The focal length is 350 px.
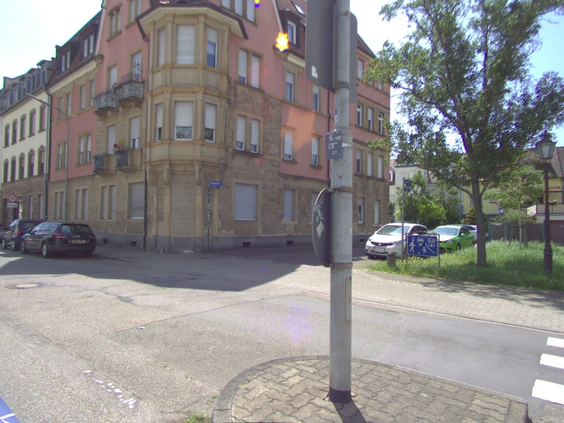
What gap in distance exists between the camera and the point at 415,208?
31.7 meters

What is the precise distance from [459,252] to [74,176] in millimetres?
22598

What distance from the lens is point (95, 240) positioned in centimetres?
1397

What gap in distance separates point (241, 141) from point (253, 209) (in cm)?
348

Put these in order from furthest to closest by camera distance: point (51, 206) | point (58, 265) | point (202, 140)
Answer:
point (51, 206) → point (202, 140) → point (58, 265)

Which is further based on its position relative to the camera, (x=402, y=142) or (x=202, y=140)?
(x=202, y=140)

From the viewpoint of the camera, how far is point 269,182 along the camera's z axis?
62.1 feet

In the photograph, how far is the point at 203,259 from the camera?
13.6 metres

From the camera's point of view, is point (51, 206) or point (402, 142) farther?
point (51, 206)

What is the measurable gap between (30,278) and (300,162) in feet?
50.3

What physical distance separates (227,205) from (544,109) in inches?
482

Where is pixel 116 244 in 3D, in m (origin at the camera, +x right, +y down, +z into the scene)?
(-8.87, 1.71, 18.26)

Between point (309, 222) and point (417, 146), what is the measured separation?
30.6 ft

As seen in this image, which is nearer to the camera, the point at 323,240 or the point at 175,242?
the point at 175,242

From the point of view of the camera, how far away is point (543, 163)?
1229 cm

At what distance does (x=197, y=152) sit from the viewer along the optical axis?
15308 mm

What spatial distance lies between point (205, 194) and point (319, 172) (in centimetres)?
868

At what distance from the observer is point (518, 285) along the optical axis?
909 cm

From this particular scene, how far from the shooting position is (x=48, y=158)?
24785 millimetres

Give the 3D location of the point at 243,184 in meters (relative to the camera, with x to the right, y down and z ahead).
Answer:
(-1.99, -1.31, 17.82)

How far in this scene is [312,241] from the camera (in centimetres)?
2131

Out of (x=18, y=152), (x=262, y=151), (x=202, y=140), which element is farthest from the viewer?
(x=18, y=152)

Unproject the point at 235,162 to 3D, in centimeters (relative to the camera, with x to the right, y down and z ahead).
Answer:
(-228, -235, 1725)
